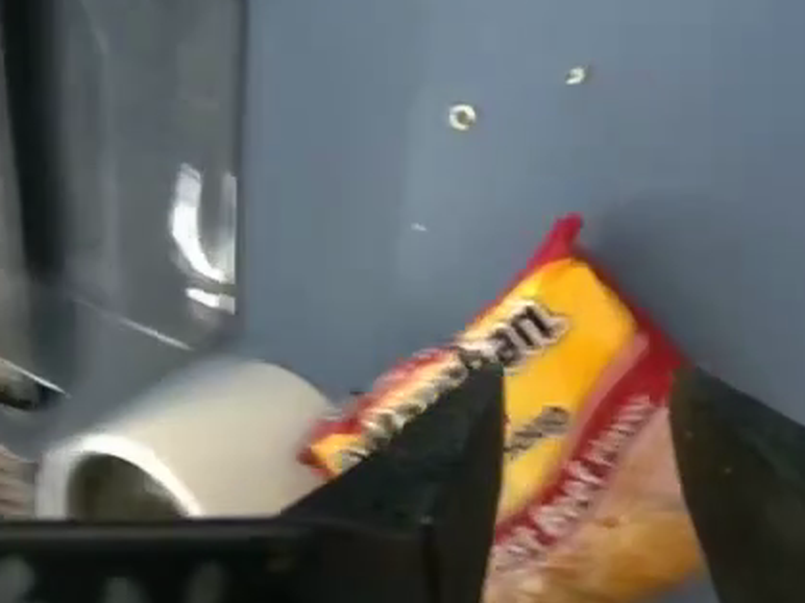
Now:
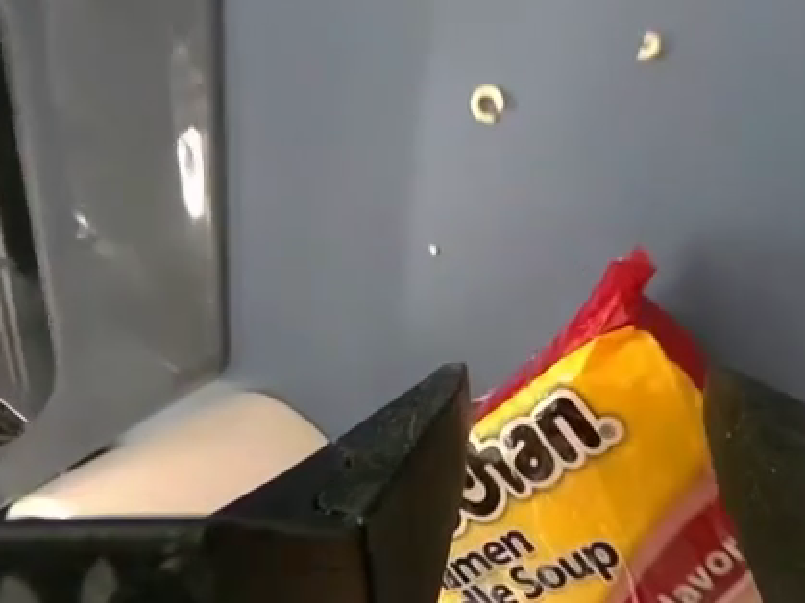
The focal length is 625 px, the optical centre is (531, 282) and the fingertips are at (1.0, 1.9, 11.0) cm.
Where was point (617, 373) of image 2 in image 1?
[564, 287]
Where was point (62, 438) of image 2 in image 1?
[95, 402]
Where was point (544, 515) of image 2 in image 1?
[515, 391]
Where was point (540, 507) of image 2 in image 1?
[512, 387]
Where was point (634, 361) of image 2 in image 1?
[575, 280]
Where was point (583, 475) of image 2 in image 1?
[542, 359]
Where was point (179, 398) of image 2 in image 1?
[193, 368]
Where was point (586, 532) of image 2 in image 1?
[545, 400]
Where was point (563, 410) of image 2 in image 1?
[529, 313]
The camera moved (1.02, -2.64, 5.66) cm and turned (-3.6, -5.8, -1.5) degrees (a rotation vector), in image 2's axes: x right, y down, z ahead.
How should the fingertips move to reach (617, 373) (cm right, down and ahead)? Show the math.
In image 1: (564, 287)
Lens distortion: small
Without the rotation = (564, 287) rotated by (3.6, 5.8, 1.5) degrees = (628, 249)
Parallax in y = 249 - 373 = -124 px
Pixels from centre = 249 - 282 = -33 px
Depth = (focal length · move down - pixels from centre · move ahead) / parallax = (625 · (-2.64) - (-33) · 5.66) / (-124) = (-1650 - (-186.78)) / (-124) = -1463.22 / (-124) = 11.8 cm
Right of the camera = (x - centre x) · depth / focal length = (617 - 531) · 11.8 / 625 = 1.6 cm
Down from the camera = (y - centre y) · depth / focal length = (373 - 282) · 11.8 / 625 = 1.7 cm
Offset = (right, down, depth) - fingertips = (1.6, 1.7, 11.8) - (1.0, 1.9, 11.0) = (0.6, -0.2, 0.8) cm
Between the fingers? maybe
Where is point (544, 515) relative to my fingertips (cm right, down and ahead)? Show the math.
In image 1: (515, 391)
Lens distortion: small
Without the rotation = (515, 391) rotated by (3.6, 5.8, 1.5) degrees = (576, 351)
Parallax in y = 351 - 515 = -164 px
Pixels from centre = 351 - 282 = 69 px
Depth = (focal length · move down - pixels from centre · move ahead) / parallax = (625 · (-2.64) - 69 · 5.66) / (-164) = (-1650 - 390.54) / (-164) = -2040.54 / (-164) = 12.4 cm
Right of the camera = (x - centre x) · depth / focal length = (544 - 531) · 12.4 / 625 = 0.3 cm
Down from the camera = (y - centre y) · depth / focal length = (515 - 282) · 12.4 / 625 = 4.6 cm
Offset = (right, down, depth) - fingertips = (0.3, 4.6, 12.4) - (1.0, 1.9, 11.0) = (-0.7, 2.7, 1.4) cm
Between the fingers? no
